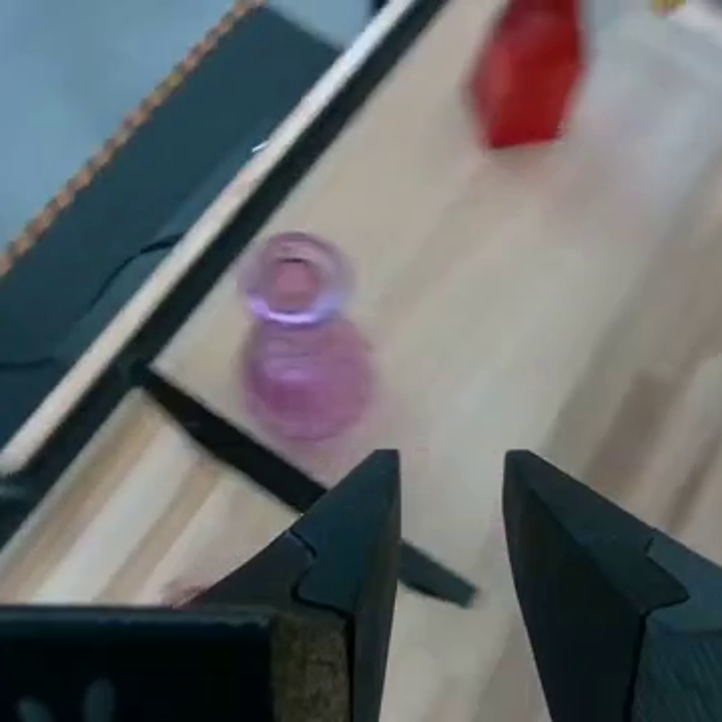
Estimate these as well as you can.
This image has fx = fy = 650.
**Which side of the frame, right or left, would you cut away to lose the ribbed pink vase located at (x=309, y=378) while keeping the red vase located at (x=528, y=71)?
(a) right
(b) left**
b

**If you covered the half of the photo that doesn't show the red vase located at (x=528, y=71), which half would stay visible, right or left?
(a) left
(b) right**
b

**Printing this photo line by line beginning at the top, would the red vase located at (x=528, y=71) start printing earlier than the ribbed pink vase located at (x=309, y=378)?
(a) no
(b) yes**
b

**After a vertical cut through the gripper's center, which piece, right or left, should I keep to hold on to the ribbed pink vase located at (x=309, y=378)?
(a) left
(b) right**
a

